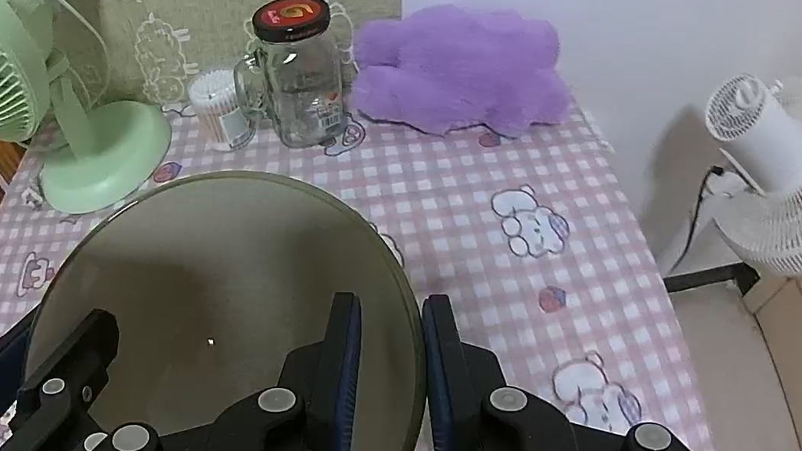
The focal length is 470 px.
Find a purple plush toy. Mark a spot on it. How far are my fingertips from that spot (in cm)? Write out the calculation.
Where the fingertips would meet: pixel (391, 320), depth ≈ 12.9 cm
Purple plush toy: pixel (448, 67), depth ≈ 44.7 cm
Forward = object depth - fingertip depth = 44.7 - 12.9 = 31.8 cm
Right of the fingertips ≈ 5.9 cm
Down from the fingertips ≈ -15.6 cm
Distance = sqrt(forward^2 + right^2 + down^2) = sqrt(31.8^2 + 5.9^2 + (-15.6)^2) = 35.9 cm
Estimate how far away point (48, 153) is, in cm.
46.4
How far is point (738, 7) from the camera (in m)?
0.489
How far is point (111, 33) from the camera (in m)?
0.469
